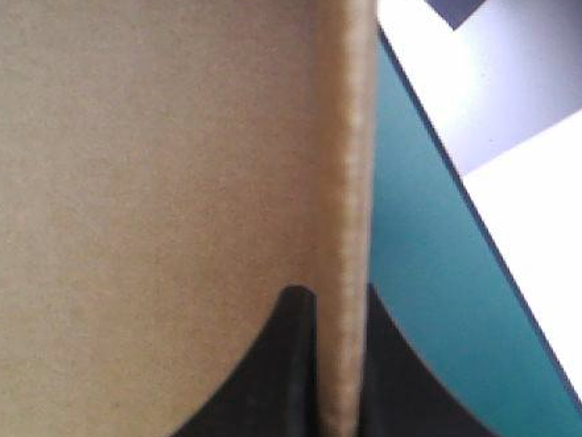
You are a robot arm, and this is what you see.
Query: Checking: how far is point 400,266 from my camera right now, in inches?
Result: It's roughly 7.3 in from the lens.
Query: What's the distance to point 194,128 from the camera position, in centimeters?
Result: Maybe 18.8 cm.
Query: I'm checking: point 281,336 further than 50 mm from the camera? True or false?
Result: True
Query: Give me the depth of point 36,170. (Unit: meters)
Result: 0.194 m.
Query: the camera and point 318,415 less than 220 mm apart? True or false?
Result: True
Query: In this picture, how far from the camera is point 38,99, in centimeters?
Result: Looks like 19.1 cm.
